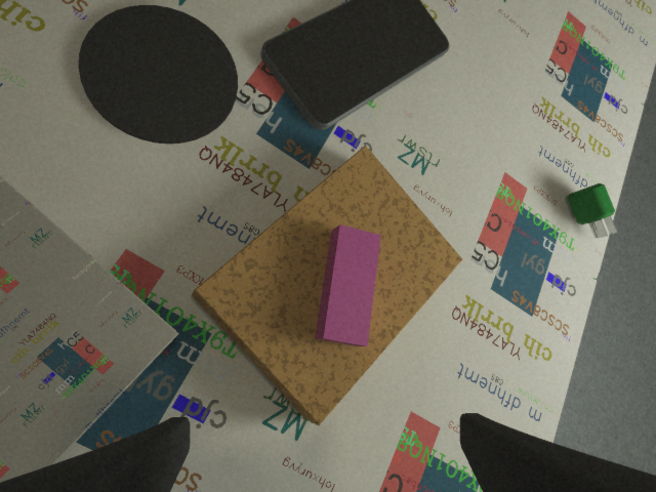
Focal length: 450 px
Q1. Nearer to camera: the charger seen at (593, 209), or the block seen at (349, 287)?
A1. block

Q2. Nearer to camera: the coaster seen at (158, 74), or the phone seen at (353, 55)?
A2. coaster

Q3. Nearer to camera: the box seen at (292, 280), or the spot at pixel (64, 365)?
A3. spot at pixel (64, 365)

Q4. Nearer to camera: the spot at pixel (294, 268), or the spot at pixel (146, 322)?
A4. spot at pixel (146, 322)

Q5. Nearer to camera: the spot at pixel (299, 197), or the spot at pixel (313, 406)?
A5. spot at pixel (313, 406)

